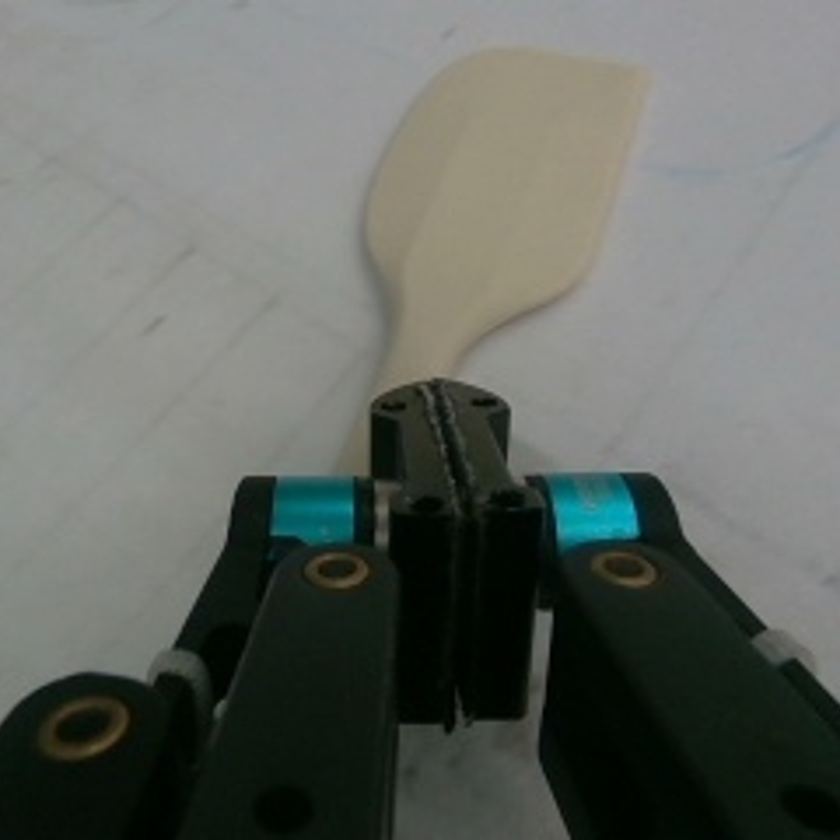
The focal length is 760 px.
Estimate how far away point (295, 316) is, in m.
0.129
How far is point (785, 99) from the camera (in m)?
0.143
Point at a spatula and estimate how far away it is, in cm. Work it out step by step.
Pixel: (498, 166)
Opposite edges: (373, 192), (594, 257)
Size in the image = √((594 - 373)² + (257 - 192)²) = 230 px
True size ≈ 4.1 cm
Depth = focal length × true size / size in the image = 760 × 4.1 / 230 = 13.5 cm
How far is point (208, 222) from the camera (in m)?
0.140
